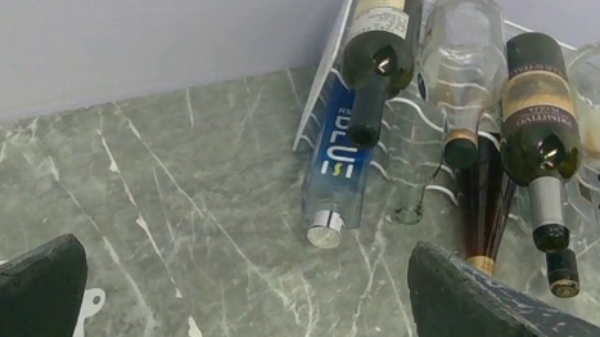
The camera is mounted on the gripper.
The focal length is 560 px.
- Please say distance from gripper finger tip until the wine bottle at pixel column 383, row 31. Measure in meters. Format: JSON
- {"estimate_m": 0.434}
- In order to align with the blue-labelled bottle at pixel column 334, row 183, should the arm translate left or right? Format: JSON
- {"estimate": "right"}
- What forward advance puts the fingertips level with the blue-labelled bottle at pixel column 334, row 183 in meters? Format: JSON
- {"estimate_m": 0.263}
